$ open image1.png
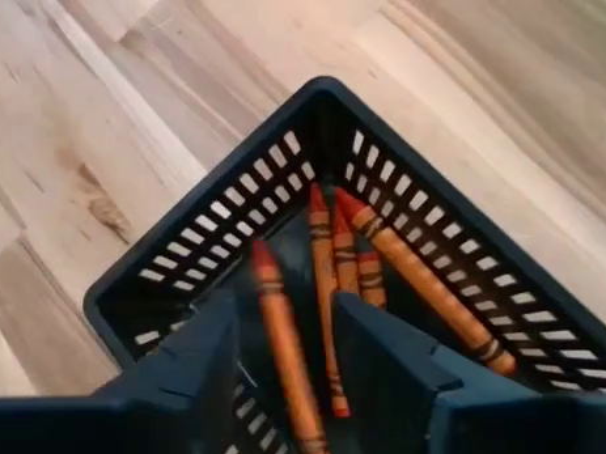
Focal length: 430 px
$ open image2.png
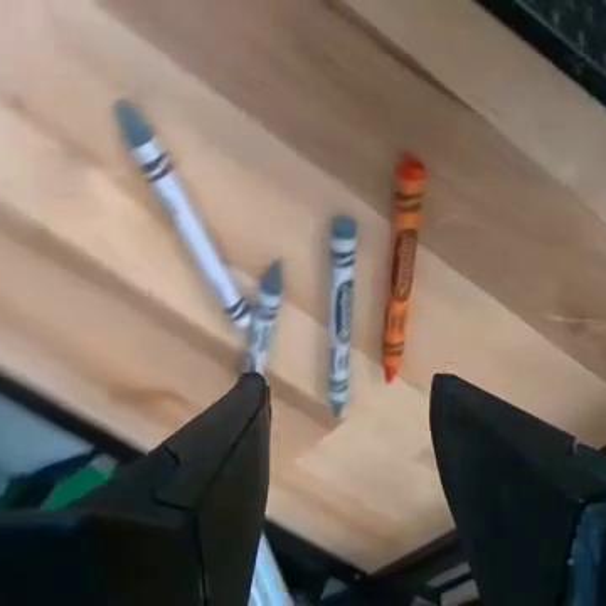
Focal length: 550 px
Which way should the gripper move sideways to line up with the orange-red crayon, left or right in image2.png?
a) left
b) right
b) right
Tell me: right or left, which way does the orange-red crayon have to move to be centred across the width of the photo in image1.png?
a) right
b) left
b) left
